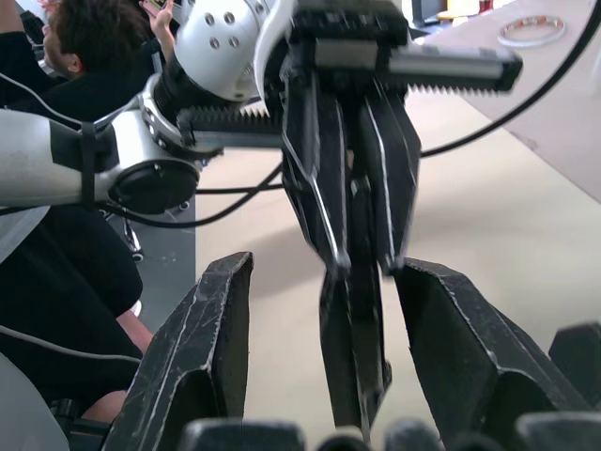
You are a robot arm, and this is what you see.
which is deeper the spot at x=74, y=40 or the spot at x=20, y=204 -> The spot at x=74, y=40, I'd say.
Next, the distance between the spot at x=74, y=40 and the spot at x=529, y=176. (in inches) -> ~42.0 in
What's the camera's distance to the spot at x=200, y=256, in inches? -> Roughly 16.5 in from the viewpoint.
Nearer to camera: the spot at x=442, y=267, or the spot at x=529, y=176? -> The nearer one is the spot at x=442, y=267.
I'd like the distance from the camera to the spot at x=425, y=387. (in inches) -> I'd estimate 3.2 in.
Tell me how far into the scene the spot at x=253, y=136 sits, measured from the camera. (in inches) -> 5.0 in from the camera.
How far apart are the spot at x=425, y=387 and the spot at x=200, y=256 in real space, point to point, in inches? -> Approximately 14.4 in.
